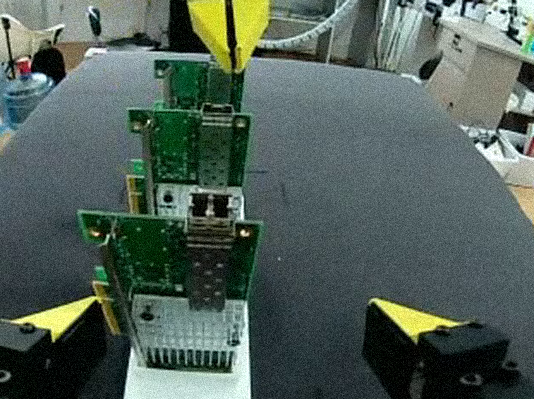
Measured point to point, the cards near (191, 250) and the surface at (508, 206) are 46.3 cm apart.
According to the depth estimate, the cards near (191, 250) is 11.7 cm from the camera.
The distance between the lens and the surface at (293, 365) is 23.5 cm.
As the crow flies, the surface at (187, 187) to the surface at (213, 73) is 8.5 cm.
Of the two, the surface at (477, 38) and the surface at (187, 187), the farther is the surface at (477, 38).
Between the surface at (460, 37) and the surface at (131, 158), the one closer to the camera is the surface at (131, 158).
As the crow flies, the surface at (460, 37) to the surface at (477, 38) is 10.6 cm.
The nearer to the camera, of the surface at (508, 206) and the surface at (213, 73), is the surface at (213, 73).
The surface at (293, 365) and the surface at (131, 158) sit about 28.0 cm from each other.
